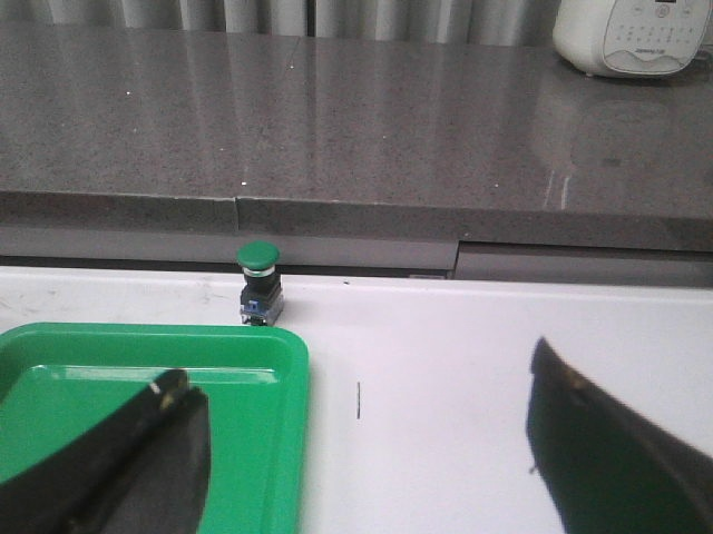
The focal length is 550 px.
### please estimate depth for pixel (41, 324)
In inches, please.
18 in.

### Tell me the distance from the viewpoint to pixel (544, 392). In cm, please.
11 cm.

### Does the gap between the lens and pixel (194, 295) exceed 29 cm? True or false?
True.

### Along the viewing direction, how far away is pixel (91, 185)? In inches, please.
21 in.

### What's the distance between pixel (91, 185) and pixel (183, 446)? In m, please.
0.49 m.

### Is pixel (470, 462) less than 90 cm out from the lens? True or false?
True.

